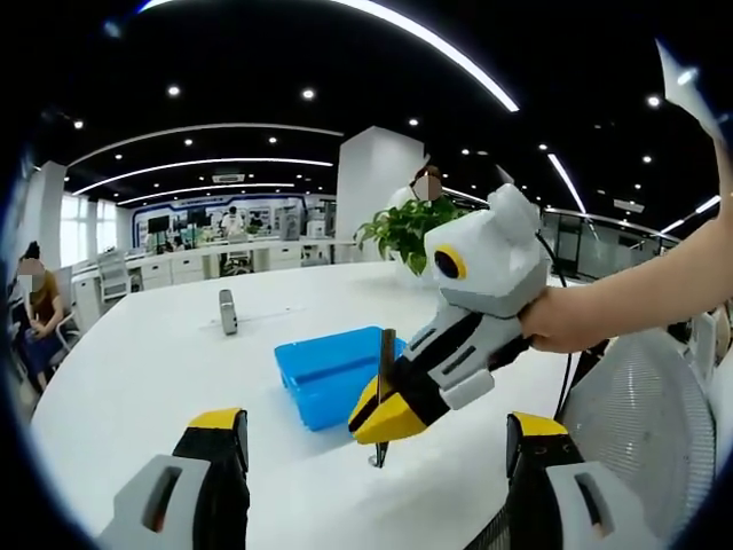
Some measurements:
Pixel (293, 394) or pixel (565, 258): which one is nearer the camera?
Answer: Pixel (293, 394)
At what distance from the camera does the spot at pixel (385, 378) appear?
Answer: 6.3 in
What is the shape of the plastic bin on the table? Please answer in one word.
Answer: Rectangular
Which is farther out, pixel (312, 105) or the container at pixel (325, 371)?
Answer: Pixel (312, 105)
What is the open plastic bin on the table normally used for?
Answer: Holding or storing small items
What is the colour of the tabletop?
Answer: The tabletop is white.
